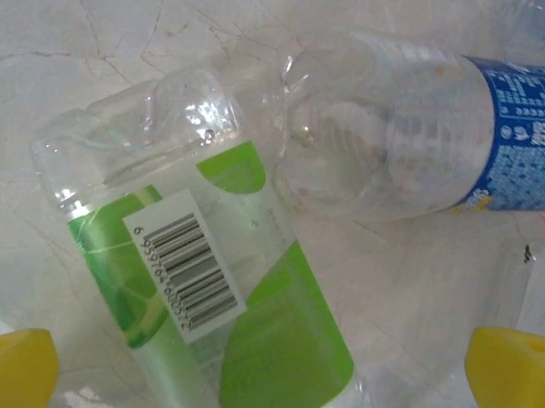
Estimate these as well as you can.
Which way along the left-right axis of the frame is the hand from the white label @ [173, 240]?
Right.
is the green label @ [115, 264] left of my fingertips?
Yes.
